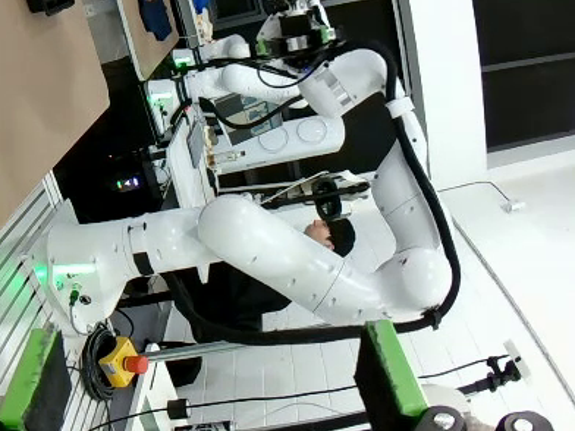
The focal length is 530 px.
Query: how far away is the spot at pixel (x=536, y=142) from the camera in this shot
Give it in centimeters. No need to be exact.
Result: About 532 centimeters.
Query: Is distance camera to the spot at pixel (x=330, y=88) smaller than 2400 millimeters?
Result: yes
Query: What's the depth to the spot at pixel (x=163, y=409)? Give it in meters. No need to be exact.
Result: Looks like 1.17 meters.
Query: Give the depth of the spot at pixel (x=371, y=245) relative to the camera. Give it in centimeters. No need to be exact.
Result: Around 439 centimeters.
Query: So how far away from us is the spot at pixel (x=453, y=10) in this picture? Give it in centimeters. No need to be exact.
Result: The camera is 444 centimeters from the spot at pixel (x=453, y=10).
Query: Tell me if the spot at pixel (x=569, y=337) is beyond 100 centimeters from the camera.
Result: yes
